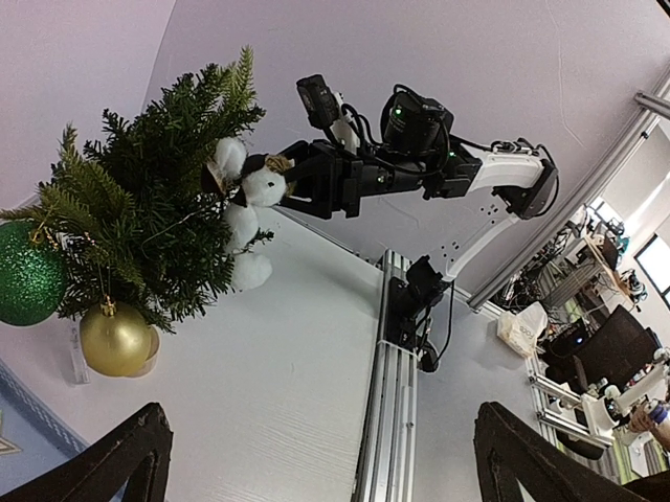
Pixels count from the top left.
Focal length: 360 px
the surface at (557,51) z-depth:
56.6 centimetres
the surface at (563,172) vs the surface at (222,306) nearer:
The surface at (222,306)
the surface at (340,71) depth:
69.7 centimetres
